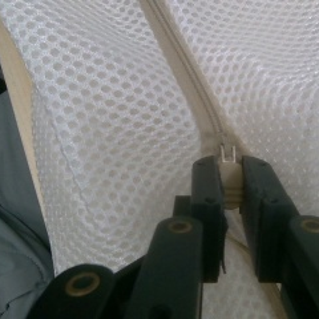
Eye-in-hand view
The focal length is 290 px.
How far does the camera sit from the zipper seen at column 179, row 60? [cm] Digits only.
11
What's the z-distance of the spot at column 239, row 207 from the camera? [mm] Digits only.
95
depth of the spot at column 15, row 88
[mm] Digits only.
170
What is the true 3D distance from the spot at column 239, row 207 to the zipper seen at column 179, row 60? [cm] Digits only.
6
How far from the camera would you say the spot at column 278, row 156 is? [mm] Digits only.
98
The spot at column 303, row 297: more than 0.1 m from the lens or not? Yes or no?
no
